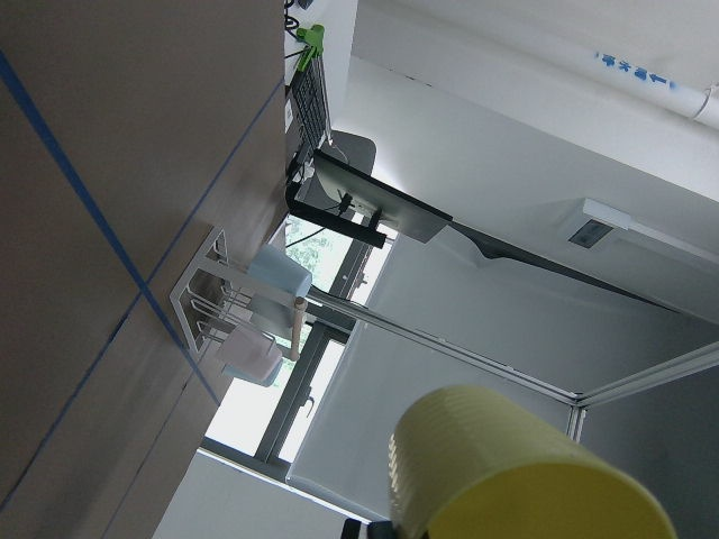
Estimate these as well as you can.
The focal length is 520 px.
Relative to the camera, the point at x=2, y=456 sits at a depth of 1.6 feet.
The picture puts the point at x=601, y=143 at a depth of 7.6 feet.
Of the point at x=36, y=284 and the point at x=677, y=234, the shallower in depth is the point at x=36, y=284.
